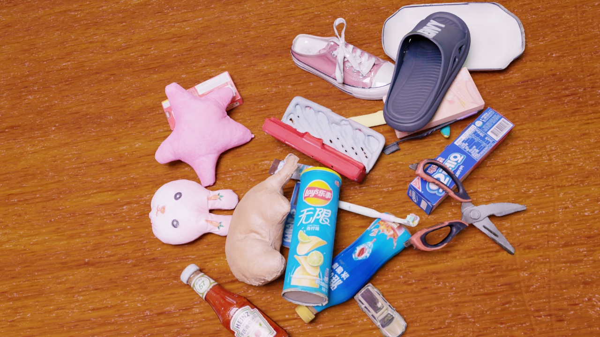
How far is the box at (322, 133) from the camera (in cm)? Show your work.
Edges: (266, 119), (367, 173)
Physical span parallel to the image plane ≈ 20.4 cm
Span in the image = √((367 - 266)² + (173 - 119)²) = 115 px
Focal length ≈ 430 px
Distance from the camera = focal length × physical span / span in the image = 430 × 20.4 / 115 = 76.3 cm
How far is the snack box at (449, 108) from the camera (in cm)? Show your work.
Edges: (394, 130), (477, 88)
Physical span parallel to the image plane ≈ 16.9 cm
Span in the image = √((477 - 394)² + (130 - 88)²) = 93 px
Distance from the camera = focal length × physical span / span in the image = 430 × 16.9 / 93 = 78.1 cm
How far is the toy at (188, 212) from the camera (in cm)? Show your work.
Edges: (150, 203), (237, 203)
Physical span parallel to the image plane ≈ 15.7 cm
Span in the image = 237 - 150 = 87 px
Distance from the camera = focal length × physical span / span in the image = 430 × 15.7 / 87 = 77.6 cm
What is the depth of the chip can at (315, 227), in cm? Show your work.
Edges: (319, 166), (304, 305)
Physical span parallel to the image plane ≈ 22.1 cm
Span in the image = √((319 - 304)² + (305 - 166)²) = 140 px
Distance from the camera = focal length × physical span / span in the image = 430 × 22.1 / 140 = 67.9 cm
